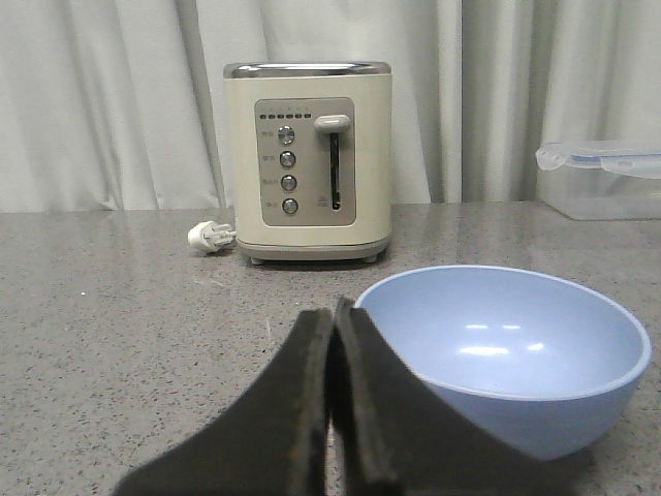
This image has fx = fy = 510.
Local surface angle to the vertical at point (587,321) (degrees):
19
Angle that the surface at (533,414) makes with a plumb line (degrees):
12
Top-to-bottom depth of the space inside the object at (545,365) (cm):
5.2
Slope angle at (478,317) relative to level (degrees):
61
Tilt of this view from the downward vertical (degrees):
71
